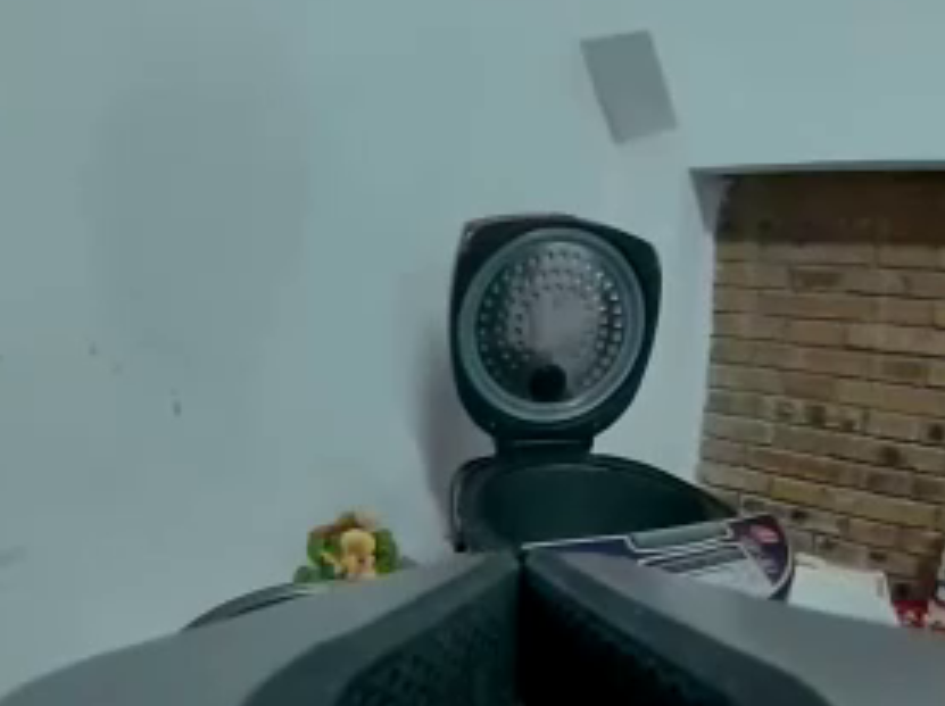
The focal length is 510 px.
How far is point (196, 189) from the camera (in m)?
0.434
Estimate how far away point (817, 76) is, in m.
0.852
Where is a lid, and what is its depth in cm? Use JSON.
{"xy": [550, 301], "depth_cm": 60.0}
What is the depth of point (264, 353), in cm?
50.5
